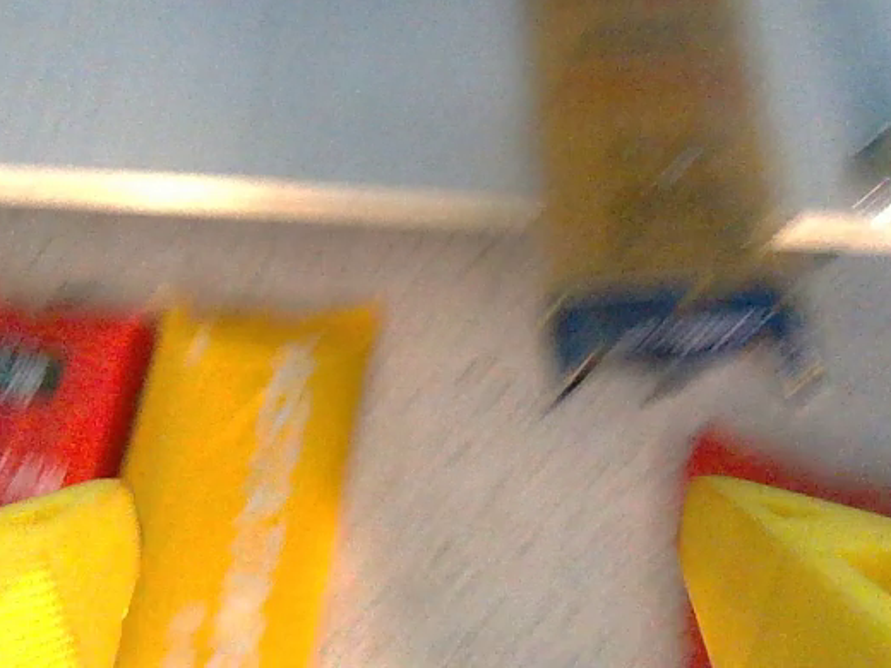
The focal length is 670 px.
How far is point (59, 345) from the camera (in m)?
0.259
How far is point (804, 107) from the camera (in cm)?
23.6
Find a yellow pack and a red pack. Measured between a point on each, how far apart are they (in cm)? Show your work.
Yellow pack: pixel (245, 420), depth ≈ 24.6 cm
Red pack: pixel (24, 415), depth ≈ 24.9 cm
Difference across the image ≈ 8.4 cm
Depth difference = 24.9 − 24.6 = 0.3 cm
Distance = √(difference across the image² + depth difference²) = √(8.4² + 0.3²) = 8.4 cm
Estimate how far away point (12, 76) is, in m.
0.255
